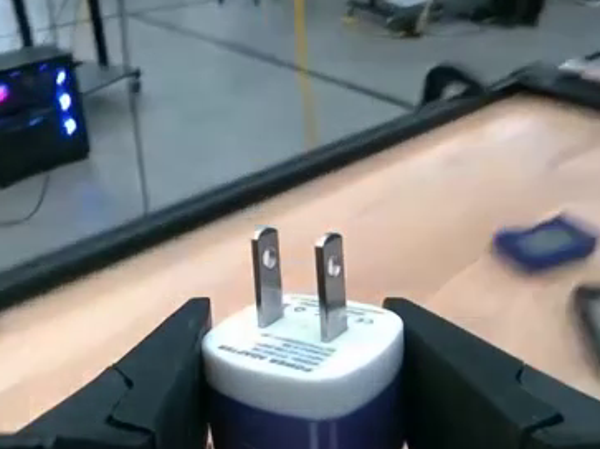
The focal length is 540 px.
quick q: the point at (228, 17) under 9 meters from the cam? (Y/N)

Y

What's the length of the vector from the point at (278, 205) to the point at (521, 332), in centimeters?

~20.6 centimeters

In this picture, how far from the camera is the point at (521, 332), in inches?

~13.1 inches

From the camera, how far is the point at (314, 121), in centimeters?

~279.8 centimeters

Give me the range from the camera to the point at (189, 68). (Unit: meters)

~3.552 meters

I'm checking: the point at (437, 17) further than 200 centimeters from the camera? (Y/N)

Y

